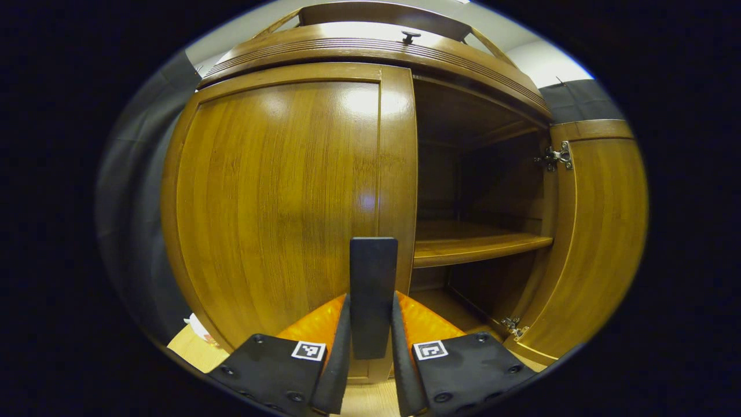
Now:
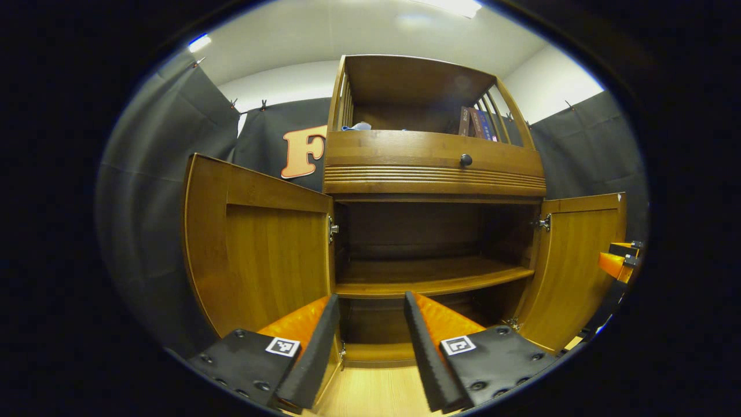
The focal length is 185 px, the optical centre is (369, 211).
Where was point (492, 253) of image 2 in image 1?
[474, 218]
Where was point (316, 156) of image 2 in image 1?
hidden
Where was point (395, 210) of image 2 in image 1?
hidden
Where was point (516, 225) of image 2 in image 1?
[511, 168]
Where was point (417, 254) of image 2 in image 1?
hidden
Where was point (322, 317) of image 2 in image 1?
on the gripper
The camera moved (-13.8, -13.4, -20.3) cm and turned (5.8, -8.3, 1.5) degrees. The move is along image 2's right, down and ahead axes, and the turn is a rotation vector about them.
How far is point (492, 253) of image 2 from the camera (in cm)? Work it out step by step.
Match in image 1: (474, 218)
Lens distortion: too large to triangulate
Depth by eye ~ 59.1 cm
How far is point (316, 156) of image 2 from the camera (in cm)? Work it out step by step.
Match in image 1: hidden, so can't triangulate
Depth by eye ~ 82.6 cm
